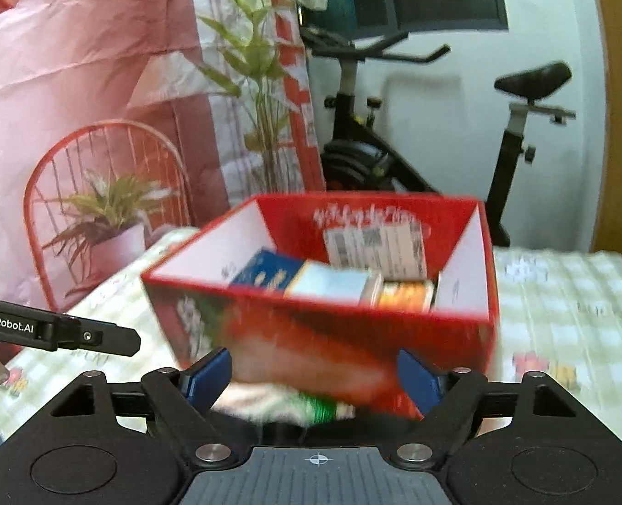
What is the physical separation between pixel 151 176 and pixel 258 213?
0.40 metres

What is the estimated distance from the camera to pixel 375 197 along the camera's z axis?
41.1cm

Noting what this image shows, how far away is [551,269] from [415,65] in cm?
105.3

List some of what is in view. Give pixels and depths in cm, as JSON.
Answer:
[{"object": "exercise bike", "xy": [356, 161], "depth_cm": 117.3}, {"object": "potted plant", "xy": [106, 213], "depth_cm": 64.7}]

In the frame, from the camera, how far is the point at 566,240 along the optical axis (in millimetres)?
1044

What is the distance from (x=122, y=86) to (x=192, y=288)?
610 millimetres

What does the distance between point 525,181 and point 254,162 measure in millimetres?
963

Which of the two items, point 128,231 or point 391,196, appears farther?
point 128,231

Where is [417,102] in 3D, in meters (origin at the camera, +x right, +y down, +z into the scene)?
(0.419, -0.600, 1.224)

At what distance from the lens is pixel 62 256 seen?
1.901 ft

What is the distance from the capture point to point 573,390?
23.6 centimetres

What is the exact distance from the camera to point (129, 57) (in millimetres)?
597

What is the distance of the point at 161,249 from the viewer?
0.69 metres

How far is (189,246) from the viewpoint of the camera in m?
0.36

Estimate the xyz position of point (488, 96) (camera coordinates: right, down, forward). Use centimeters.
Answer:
(64.4, -58.3, 104.2)

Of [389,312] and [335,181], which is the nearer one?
[389,312]

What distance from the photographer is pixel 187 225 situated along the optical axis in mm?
832

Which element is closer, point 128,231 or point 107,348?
point 107,348
